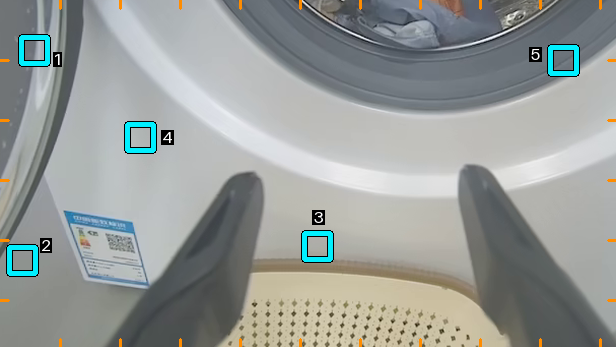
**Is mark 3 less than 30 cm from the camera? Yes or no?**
No

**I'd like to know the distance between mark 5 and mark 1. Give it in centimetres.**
31.0 cm

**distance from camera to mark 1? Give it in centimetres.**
18.7 cm

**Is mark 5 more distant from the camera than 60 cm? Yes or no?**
No

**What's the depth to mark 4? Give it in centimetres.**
40.2 cm

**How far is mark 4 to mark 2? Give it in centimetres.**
30.0 cm

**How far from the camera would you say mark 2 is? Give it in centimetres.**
60.5 cm

